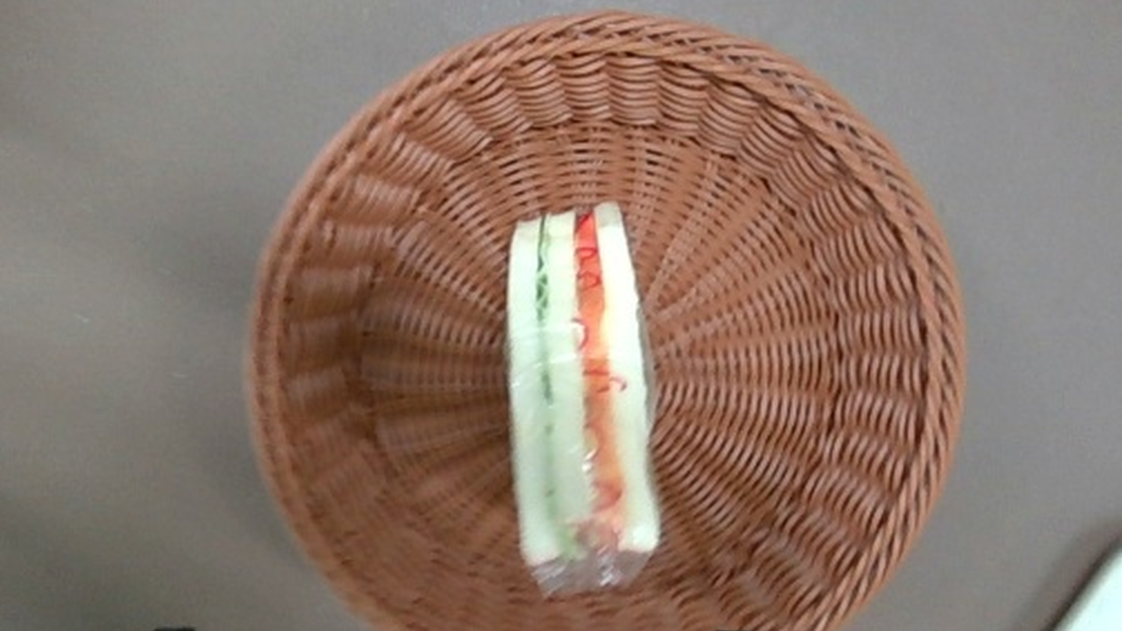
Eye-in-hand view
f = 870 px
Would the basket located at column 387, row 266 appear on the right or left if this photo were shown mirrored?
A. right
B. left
A.
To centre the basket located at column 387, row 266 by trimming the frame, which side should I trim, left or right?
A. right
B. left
A.
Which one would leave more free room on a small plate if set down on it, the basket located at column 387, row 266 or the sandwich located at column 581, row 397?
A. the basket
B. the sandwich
B.
